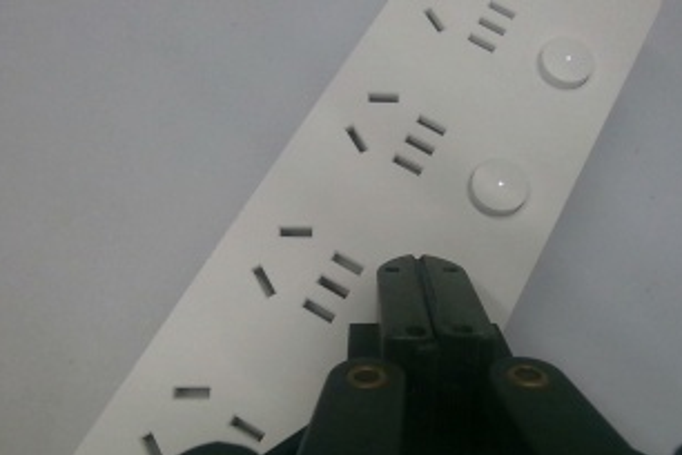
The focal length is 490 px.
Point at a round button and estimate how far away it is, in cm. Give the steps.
Location: (564, 61)
Edges: (540, 63), (593, 63)
Apparent span = 593 - 540 = 53 px
True span: about 1.5 cm
Depth = focal length * true span / apparent span = 490 * 1.5 / 53 = 13.9 cm
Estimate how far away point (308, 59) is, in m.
0.163
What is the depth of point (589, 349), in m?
0.143
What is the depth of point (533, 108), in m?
0.126
